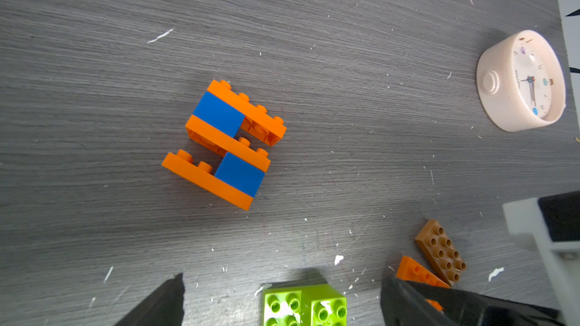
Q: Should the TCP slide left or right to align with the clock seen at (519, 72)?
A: right
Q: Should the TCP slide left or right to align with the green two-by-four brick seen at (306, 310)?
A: right
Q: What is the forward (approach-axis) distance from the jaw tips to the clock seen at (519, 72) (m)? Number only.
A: 0.25
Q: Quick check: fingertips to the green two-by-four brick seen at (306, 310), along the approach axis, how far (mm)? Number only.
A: 42
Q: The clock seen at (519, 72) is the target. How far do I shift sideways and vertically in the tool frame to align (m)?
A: right 0.33 / up 0.07
